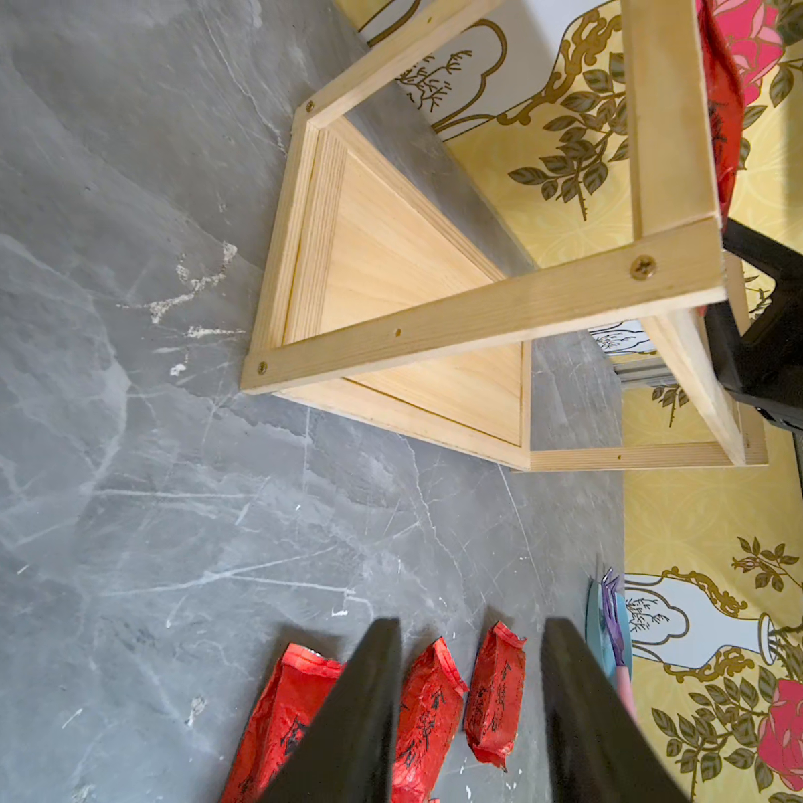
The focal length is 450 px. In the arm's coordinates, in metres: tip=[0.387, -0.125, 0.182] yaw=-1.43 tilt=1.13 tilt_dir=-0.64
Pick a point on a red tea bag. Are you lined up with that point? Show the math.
Red tea bag: at (432, 687)
Where the gripper would land if it went straight down: (120, 573)
Error right in the image ≈ 0.188 m
Error up in the image ≈ -0.089 m
Image right, in the arm's axes = (cos(yaw), sin(yaw)) = (cos(-1.43), sin(-1.43)) = (0.140, -0.990)
Image up, in the arm's axes = (-sin(yaw), cos(yaw)) = (0.990, 0.140)
Move = error right × image right + error up × image up = 0.188 × (0.140, -0.990) + (-0.089) × (0.990, 0.140) = (-0.062, -0.199) m
New position = tip + move = (0.387, -0.125) + (-0.062, -0.199) = (0.325, -0.324) m
Length of the move = √((-0.062)² + (-0.199)²) = 0.208 m
Lined up (within 0.02 m)? 0.208 ≥ 0.02, so no
